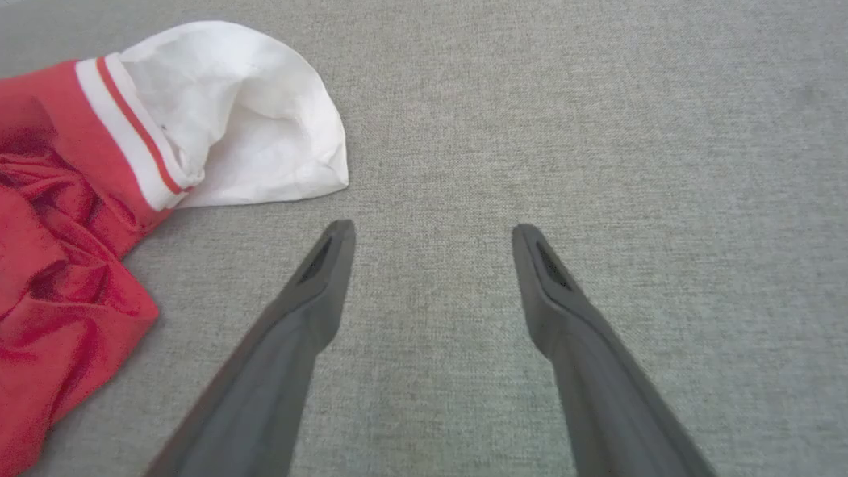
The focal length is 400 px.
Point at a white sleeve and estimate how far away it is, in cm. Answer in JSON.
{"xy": [240, 118], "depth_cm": 16.8}
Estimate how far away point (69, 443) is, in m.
0.130
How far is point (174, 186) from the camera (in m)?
0.148
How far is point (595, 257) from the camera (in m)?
0.130
